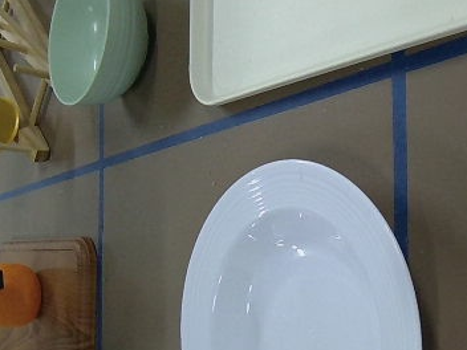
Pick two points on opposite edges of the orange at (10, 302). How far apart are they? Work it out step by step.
Actual size ≈ 7.3 cm
Endpoints: (10, 264), (10, 326)
Size in the image = 326 − 264 = 62 px
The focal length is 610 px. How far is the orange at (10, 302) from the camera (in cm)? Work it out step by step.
Distance = focal length × actual size ÷ size in the image = 610 × 7.3 ÷ 62 = 71.8 cm
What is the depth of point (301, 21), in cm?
41.8
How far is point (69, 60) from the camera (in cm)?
61.1
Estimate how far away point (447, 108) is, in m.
0.335
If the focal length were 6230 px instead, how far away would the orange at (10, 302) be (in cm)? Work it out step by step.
Distance = focal length × actual size ÷ size in the image = 6230 × 7.3 ÷ 62 = 733.5 cm
